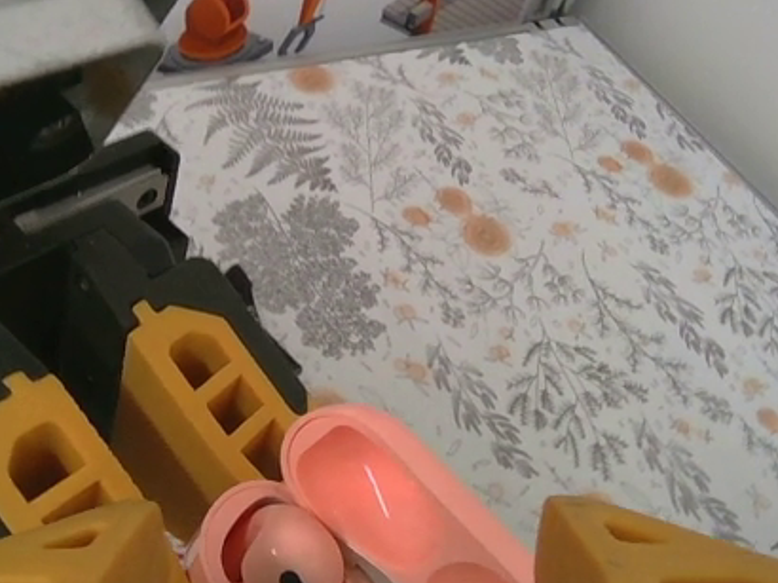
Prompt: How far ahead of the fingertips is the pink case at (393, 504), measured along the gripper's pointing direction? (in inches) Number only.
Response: 0.9

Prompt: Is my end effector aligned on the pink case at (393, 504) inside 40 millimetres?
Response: yes

